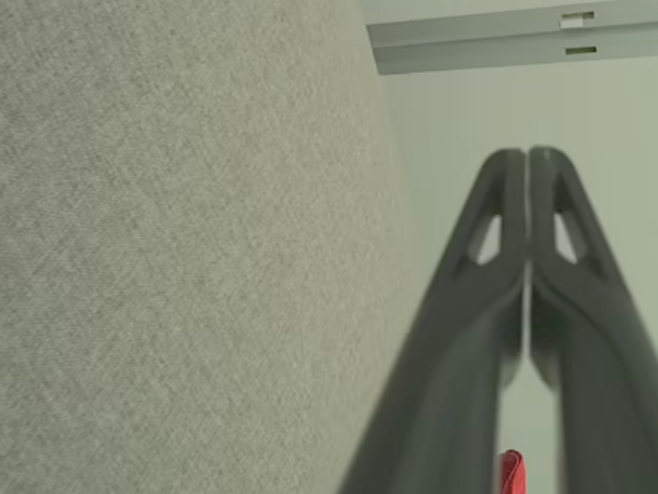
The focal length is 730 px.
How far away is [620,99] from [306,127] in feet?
1.83

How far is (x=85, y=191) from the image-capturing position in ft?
0.71

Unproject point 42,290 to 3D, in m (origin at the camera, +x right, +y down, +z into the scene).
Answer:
(-0.070, 0.010, 0.205)

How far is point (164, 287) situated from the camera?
248 millimetres

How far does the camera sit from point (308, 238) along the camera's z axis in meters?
0.34

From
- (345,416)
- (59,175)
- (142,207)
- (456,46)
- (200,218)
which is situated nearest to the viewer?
(59,175)

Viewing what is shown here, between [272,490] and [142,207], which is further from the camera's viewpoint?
[272,490]

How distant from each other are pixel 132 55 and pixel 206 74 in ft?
0.13

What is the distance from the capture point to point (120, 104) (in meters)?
0.23

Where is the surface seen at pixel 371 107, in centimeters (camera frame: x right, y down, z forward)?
(2.5, -8.4, 43.3)

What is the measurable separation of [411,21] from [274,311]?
0.55m

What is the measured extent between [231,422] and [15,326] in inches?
4.10

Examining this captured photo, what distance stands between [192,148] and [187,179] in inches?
0.44

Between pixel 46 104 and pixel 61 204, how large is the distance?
2.6 cm

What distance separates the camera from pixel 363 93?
0.42m

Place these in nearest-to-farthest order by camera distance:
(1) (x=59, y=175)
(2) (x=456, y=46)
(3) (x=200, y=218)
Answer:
1. (1) (x=59, y=175)
2. (3) (x=200, y=218)
3. (2) (x=456, y=46)

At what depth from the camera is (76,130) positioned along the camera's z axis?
0.692 feet

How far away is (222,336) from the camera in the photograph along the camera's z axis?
277 millimetres

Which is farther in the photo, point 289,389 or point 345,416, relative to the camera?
point 345,416

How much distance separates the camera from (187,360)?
25.9 centimetres

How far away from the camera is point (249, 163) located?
292mm

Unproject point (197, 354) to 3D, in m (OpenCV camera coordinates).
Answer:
(-0.042, 0.034, 0.263)

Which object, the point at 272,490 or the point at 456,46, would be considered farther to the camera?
the point at 456,46
